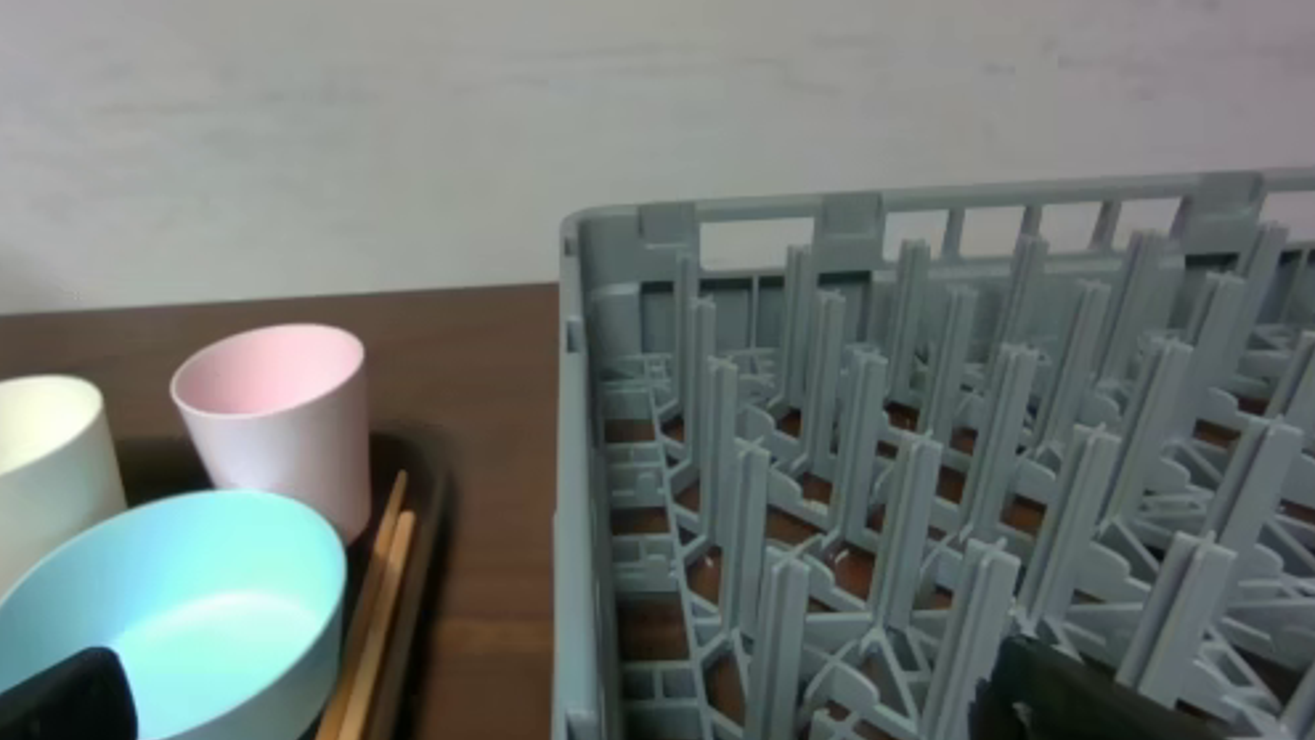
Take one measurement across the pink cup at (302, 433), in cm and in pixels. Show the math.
True size ≈ 6.6 cm
Opposite edges: (194, 438), (366, 431)
Size in the image = √((366 - 194)² + (438 - 431)²) = 172 px
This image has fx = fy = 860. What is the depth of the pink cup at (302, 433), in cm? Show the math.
Distance = focal length · true size / size in the image = 860 · 6.6 / 172 = 33.0 cm
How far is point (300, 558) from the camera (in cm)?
32.2
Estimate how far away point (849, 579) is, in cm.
33.9
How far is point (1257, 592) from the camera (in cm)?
29.8
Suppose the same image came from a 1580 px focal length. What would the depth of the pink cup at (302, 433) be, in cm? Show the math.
Distance = focal length · true size / size in the image = 1580 · 6.6 / 172 = 60.6 cm
